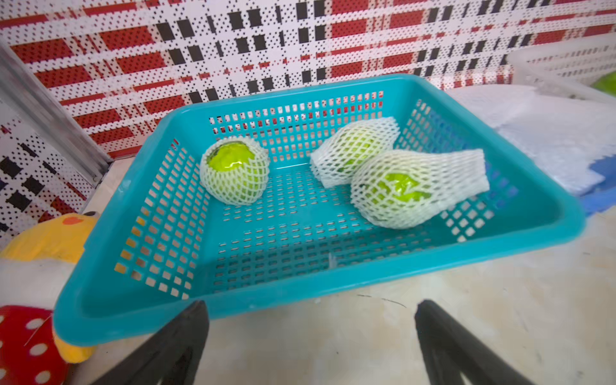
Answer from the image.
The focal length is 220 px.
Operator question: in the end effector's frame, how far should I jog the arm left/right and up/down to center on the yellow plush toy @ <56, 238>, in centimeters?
Left: 22.8 centimeters and down: 3.5 centimeters.

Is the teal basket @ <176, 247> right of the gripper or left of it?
Left.

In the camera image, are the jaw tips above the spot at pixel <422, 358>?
Yes.

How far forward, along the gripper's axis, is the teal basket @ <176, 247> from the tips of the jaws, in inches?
4.3 inches.

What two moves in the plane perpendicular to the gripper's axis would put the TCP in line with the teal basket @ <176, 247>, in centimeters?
Left: 13.8 centimeters and down: 6.1 centimeters.

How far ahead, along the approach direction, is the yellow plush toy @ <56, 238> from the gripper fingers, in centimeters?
9.2 centimeters.

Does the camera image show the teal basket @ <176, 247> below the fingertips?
No.

